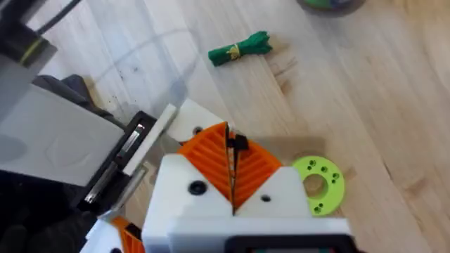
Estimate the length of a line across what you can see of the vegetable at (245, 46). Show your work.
Physical span ~ 9.8 cm
Edge pixels: (207, 56), (269, 40)
Span in pixels = sqrt((269 - 207)**2 + (56 - 40)**2) = 64 px
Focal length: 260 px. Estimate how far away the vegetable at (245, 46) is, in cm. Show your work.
Depth = focal length * physical span / span in pixels = 260 * 9.8 / 64 = 39.8 cm
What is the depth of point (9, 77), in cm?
13.9
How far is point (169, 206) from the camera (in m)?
0.128
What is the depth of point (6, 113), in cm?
15.0
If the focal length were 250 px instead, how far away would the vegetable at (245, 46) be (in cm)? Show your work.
Depth = focal length * physical span / span in pixels = 250 * 9.8 / 64 = 38.3 cm
